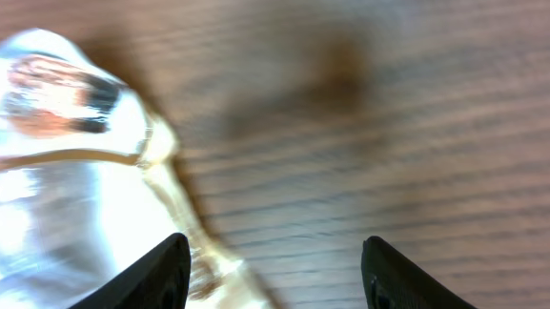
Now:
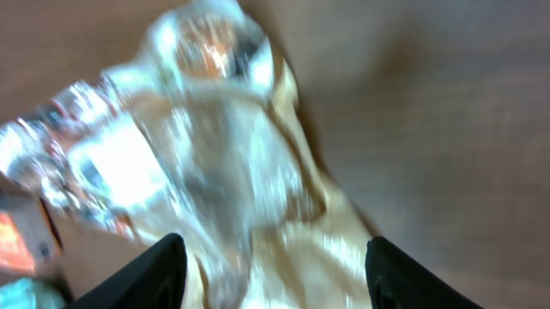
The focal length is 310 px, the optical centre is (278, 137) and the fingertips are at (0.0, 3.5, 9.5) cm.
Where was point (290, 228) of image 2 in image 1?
out of view
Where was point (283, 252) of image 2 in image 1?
out of view
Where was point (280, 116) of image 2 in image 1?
[151, 176]
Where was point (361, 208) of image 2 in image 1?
[268, 279]
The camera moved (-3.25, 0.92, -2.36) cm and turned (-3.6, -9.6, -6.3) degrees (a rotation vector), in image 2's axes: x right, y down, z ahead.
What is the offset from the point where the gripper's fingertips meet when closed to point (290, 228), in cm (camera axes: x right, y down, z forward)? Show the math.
In image 1: out of view, so can't triangulate
Depth by eye ≈ 17.2 cm
Right of the camera = (x − centre x) × depth ÷ focal length = (290 − 278) × 17.2 ÷ 310 = 0.7 cm
Down from the camera = (y − centre y) × depth ÷ focal length = (228 − 137) × 17.2 ÷ 310 = 5.0 cm
Offset = (right, down, depth) − fingertips = (0.7, 5.0, 17.2) − (0.0, 3.5, 9.5) = (0.7, 1.5, 7.7) cm
Between the fingers? no
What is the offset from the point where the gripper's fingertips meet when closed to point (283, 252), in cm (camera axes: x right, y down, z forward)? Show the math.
In image 1: out of view, so can't triangulate
Depth by eye ≈ 17.1 cm
Right of the camera = (x − centre x) × depth ÷ focal length = (283 − 278) × 17.1 ÷ 310 = 0.3 cm
Down from the camera = (y − centre y) × depth ÷ focal length = (252 − 137) × 17.1 ÷ 310 = 6.3 cm
Offset = (right, down, depth) − fingertips = (0.3, 6.3, 17.1) − (0.0, 3.5, 9.5) = (0.3, 2.8, 7.6) cm
Between the fingers? no
